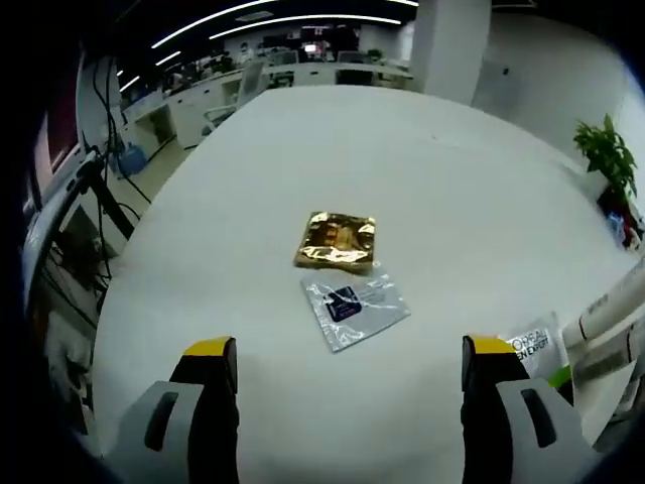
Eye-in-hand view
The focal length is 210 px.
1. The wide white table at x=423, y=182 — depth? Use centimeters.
25.1 cm.
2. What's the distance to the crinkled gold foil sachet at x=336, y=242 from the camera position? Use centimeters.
18.6 cm.
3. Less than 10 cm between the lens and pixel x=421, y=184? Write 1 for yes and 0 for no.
0
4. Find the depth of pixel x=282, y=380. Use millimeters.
116 mm.
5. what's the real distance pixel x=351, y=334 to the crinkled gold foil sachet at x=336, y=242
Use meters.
0.080 m.
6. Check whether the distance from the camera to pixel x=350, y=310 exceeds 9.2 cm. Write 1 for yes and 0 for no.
1
